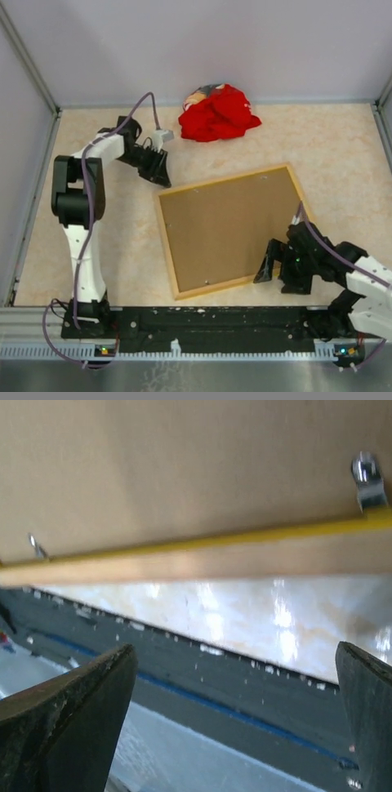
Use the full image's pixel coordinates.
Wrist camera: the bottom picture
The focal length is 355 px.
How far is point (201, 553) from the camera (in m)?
0.148
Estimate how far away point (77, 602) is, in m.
0.275
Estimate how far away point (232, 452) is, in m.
0.114
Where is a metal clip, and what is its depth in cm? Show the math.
Position in the image: (368, 481)
Edge pixels: (361, 452), (373, 506)
Apparent size = √((373 - 361)² + (506 - 452)²) = 55 px
Real size ≈ 1.6 cm
Distance from the camera = focal length × real size / apparent size = 355 × 1.6 / 55 = 10.3 cm
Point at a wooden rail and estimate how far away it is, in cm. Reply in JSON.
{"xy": [307, 551], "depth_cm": 12.2}
